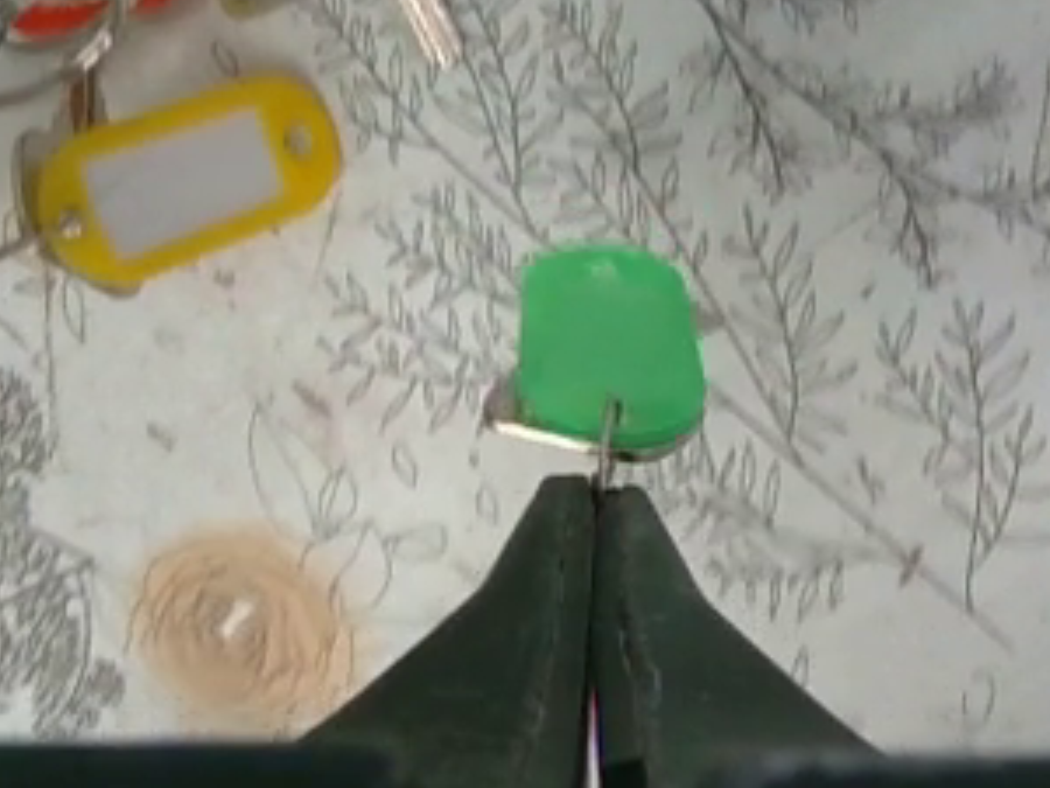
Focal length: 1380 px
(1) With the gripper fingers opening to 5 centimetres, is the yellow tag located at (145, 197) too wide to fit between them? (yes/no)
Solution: No.
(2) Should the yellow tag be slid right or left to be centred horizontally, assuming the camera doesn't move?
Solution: Right.
